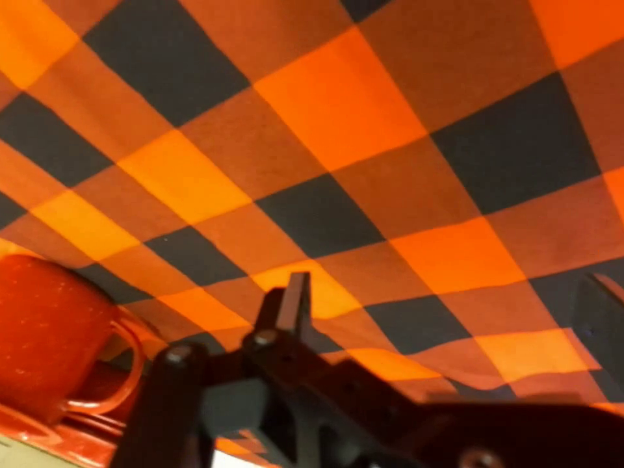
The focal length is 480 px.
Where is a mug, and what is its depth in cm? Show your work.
Location: (27, 330)
Edges: (10, 436), (65, 269)
Span in pixels = √((65 - 10)² + (436 - 269)²) = 176 px
Real span ≈ 9.9 cm
Depth = focal length · real span / span in pixels = 480 · 9.9 / 176 = 27.0 cm
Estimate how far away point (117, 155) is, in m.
0.190
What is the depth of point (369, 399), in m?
0.088
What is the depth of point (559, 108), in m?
0.132
